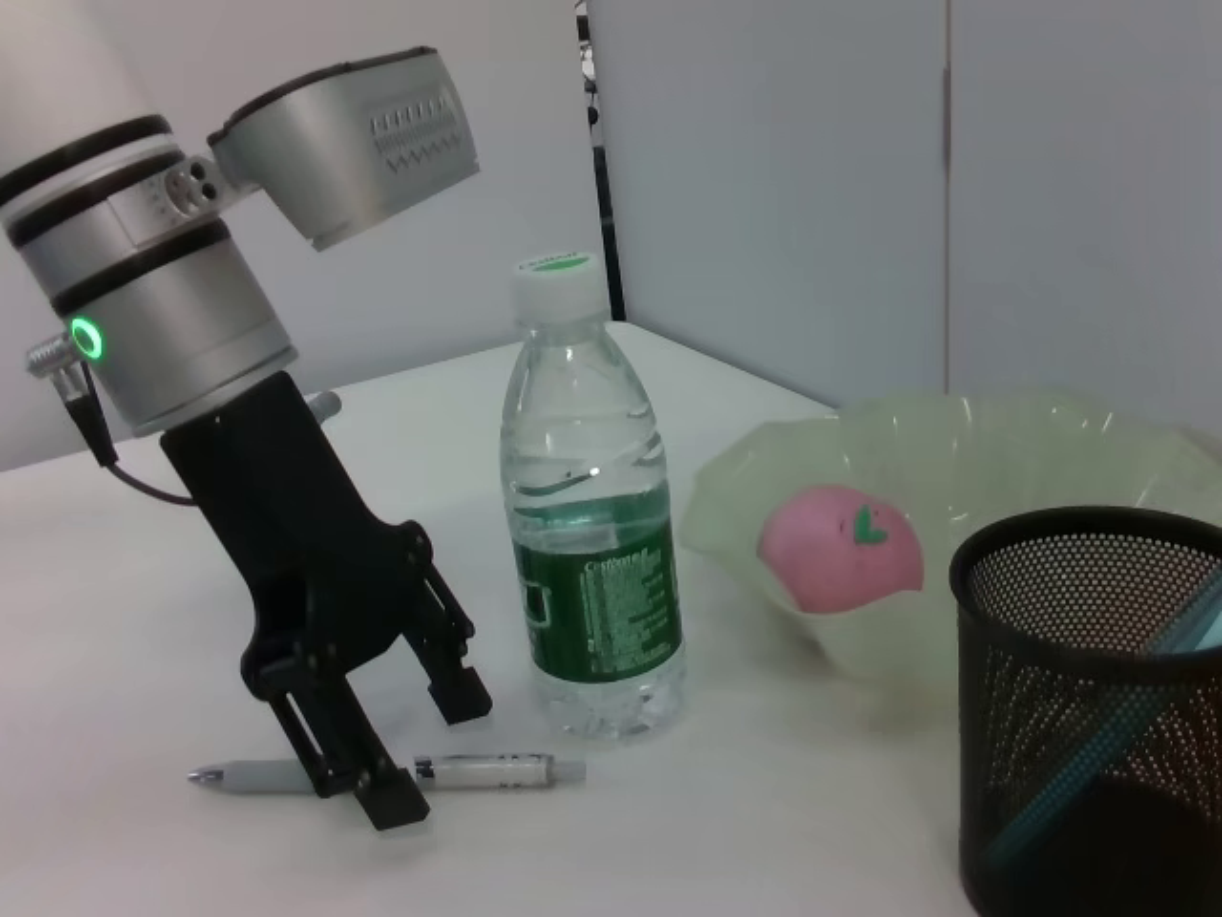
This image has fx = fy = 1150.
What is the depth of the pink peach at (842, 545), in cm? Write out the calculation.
Actual size ≈ 5.9 cm
Edge pixels: (770, 567), (909, 525)
Size in the image = √((909 - 770)² + (567 - 525)²) = 145 px
Depth = focal length × actual size / size in the image = 1150 × 5.9 / 145 = 46.8 cm
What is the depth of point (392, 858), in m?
0.393
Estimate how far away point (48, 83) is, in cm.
30.8
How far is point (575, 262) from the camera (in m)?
0.386
